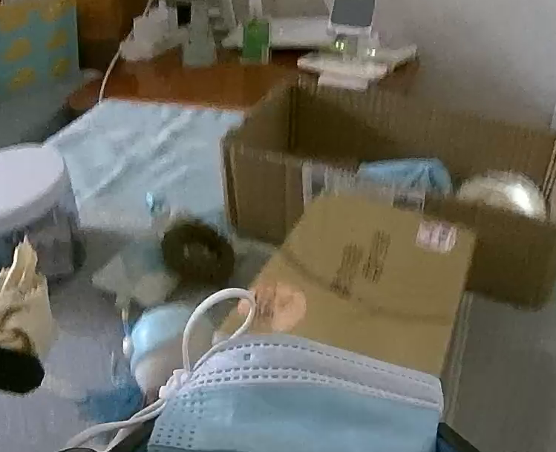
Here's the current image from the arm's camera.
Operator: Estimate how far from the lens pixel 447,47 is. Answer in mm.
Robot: 961mm.
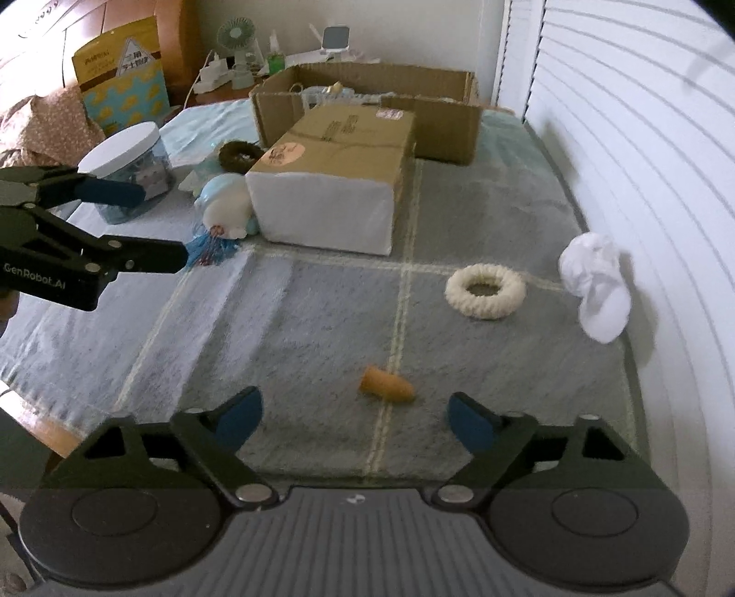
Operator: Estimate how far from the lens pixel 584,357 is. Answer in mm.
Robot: 169mm.
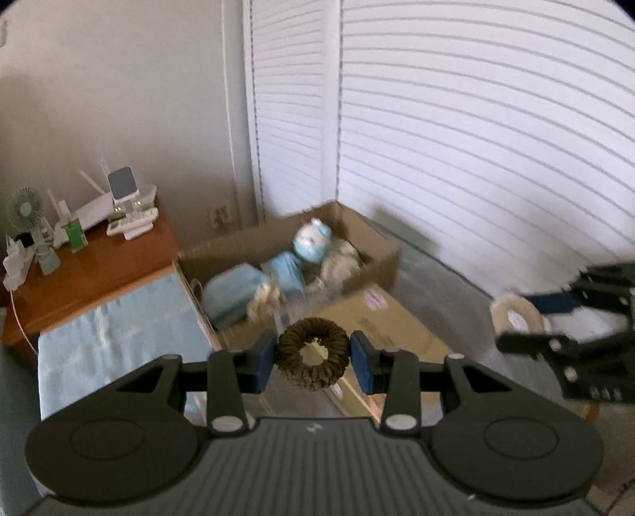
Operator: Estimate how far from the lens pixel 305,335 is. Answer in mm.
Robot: 140mm.
